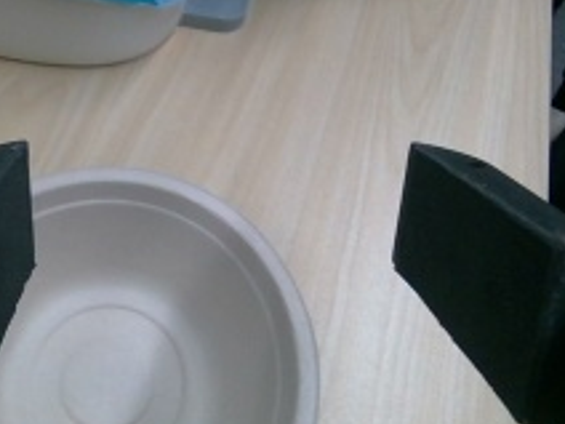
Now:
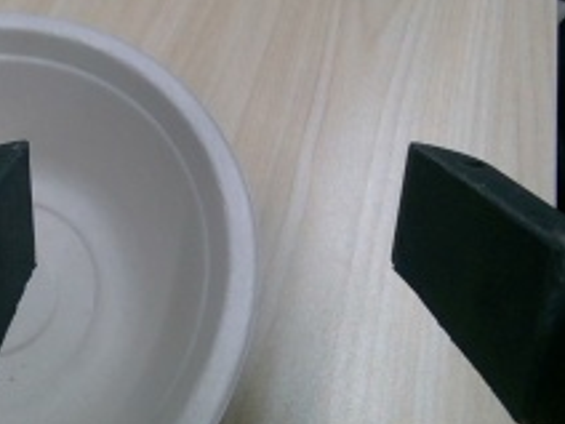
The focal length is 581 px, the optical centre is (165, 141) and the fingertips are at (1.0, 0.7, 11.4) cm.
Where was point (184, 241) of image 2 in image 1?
[258, 351]
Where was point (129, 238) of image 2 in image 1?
[207, 341]
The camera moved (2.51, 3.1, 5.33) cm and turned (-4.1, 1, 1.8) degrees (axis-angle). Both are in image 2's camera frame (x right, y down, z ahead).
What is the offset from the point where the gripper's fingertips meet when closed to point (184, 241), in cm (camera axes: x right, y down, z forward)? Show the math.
Same point in image 1: (258, 351)
Lens distortion: small
Without the rotation = (258, 351) rotated by (4.1, -1, -1.8) degrees = (251, 302)
Parallax in x = 251 - 184 = 67 px
Pixels from centre = 251 - 165 = 86 px
Depth = (focal length * move right - pixels from centre * move ahead) / parallax = (581 * 2.51 - 86 * 5.33) / 67 = (1458.31 - 458.38) / 67 = 999.93 / 67 = 14.9 cm
Right of the camera = (x - centre x) * depth / focal length = (184 - 165) * 14.9 / 581 = 0.5 cm
Down from the camera = (y - centre y) * depth / focal length = (241 - 141) * 14.9 / 581 = 2.6 cm
Offset = (right, down, depth) - fingertips = (0.5, 2.6, 14.9) - (1.0, 0.7, 11.4) = (-0.5, 1.9, 3.5) cm
Would closing now pinch that exact spot? no
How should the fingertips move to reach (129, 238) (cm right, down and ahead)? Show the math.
Same point in image 1: (207, 341)
Lens distortion: small
Without the rotation = (207, 341) rotated by (4.1, -1, -1.8) degrees = (201, 294)
Parallax in x = 201 - 129 = 72 px
Pixels from centre = 201 - 165 = 36 px
Depth = (focal length * move right - pixels from centre * move ahead) / parallax = (581 * 2.51 - 36 * 5.33) / 72 = (1458.31 - 191.88) / 72 = 1266.43 / 72 = 17.6 cm
Right of the camera = (x - centre x) * depth / focal length = (129 - 165) * 17.6 / 581 = -1.1 cm
Down from the camera = (y - centre y) * depth / focal length = (238 - 141) * 17.6 / 581 = 2.9 cm
Offset = (right, down, depth) - fingertips = (-1.1, 2.9, 17.6) - (1.0, 0.7, 11.4) = (-2.1, 2.2, 6.2) cm
Would closing now pinch that exact spot? no
